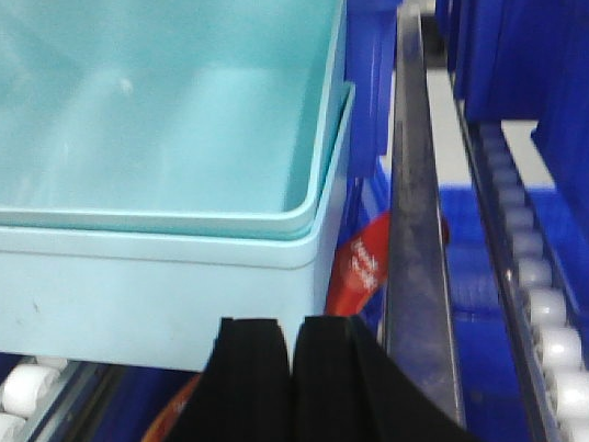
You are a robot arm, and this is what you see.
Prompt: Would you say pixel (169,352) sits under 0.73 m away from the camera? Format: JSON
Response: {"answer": true}

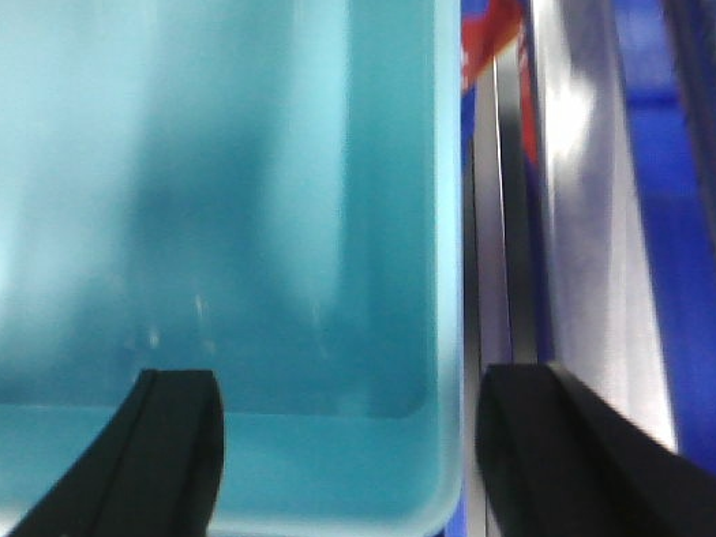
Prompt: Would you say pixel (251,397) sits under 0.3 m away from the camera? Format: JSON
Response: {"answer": true}

